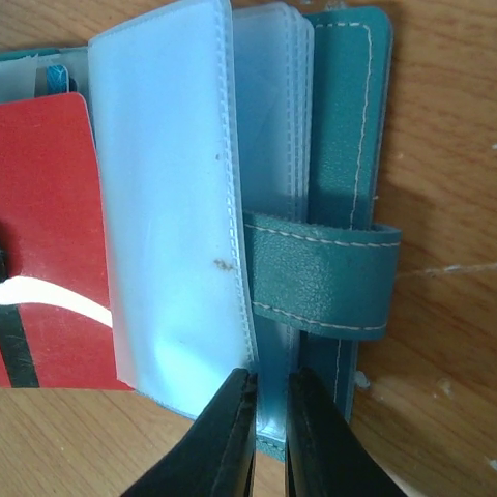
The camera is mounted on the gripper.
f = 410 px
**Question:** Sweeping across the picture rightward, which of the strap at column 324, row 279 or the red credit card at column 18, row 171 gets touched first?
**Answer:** the red credit card

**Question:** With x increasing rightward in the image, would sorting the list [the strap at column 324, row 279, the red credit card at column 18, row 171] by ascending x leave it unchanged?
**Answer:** no

